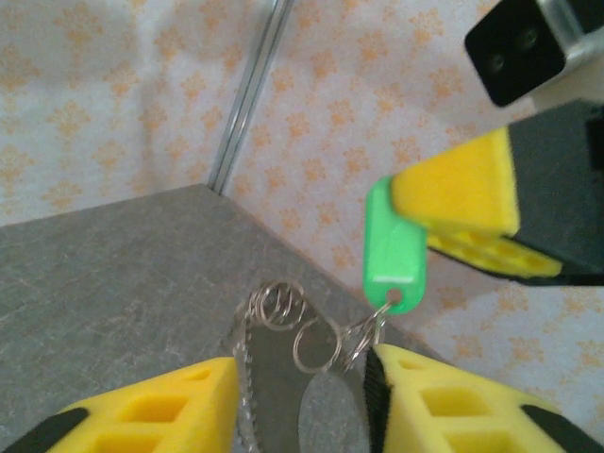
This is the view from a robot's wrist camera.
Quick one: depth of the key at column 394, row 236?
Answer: ~12.9 cm
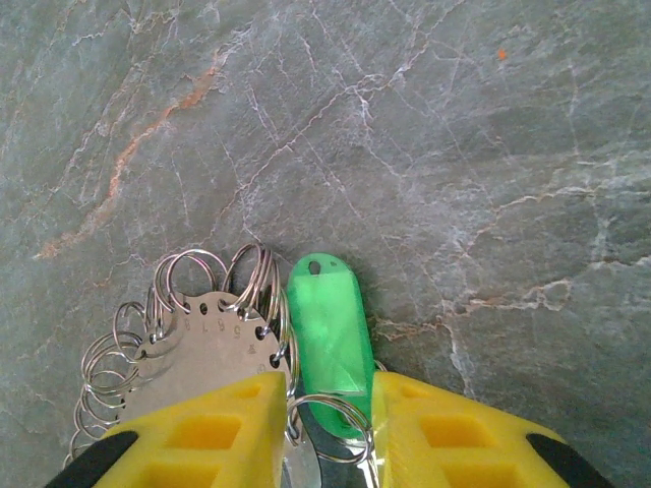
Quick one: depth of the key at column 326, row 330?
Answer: ~10.4 cm
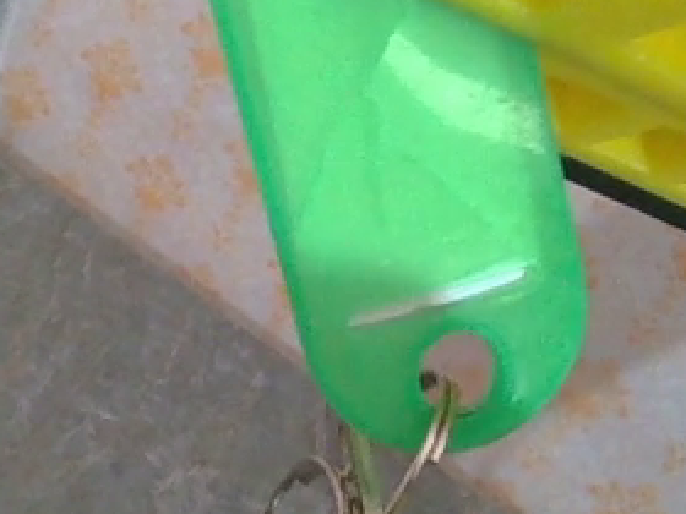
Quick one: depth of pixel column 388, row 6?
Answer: ~6.8 cm
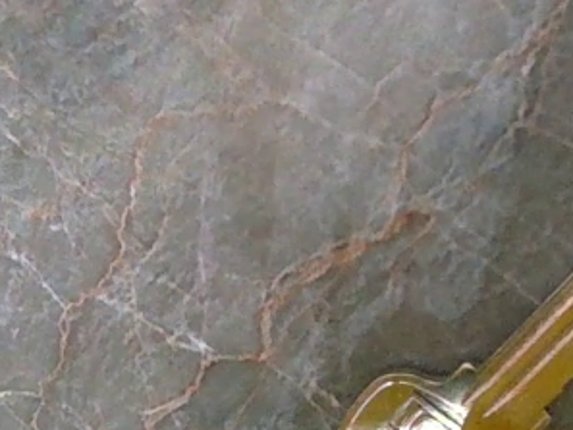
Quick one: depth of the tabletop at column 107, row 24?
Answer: ~9.6 cm
